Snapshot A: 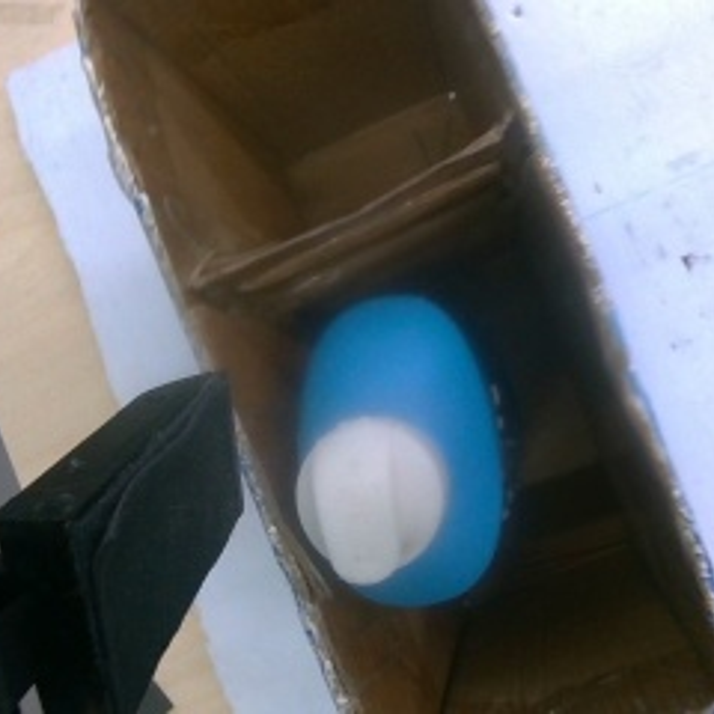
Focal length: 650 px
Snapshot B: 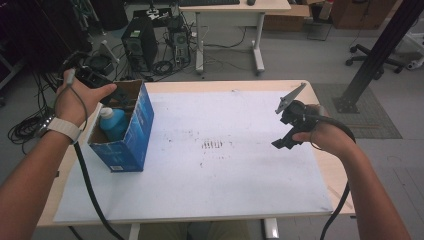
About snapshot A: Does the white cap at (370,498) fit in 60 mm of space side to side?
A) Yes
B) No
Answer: A
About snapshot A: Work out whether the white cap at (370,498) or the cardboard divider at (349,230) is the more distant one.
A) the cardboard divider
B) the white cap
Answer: A
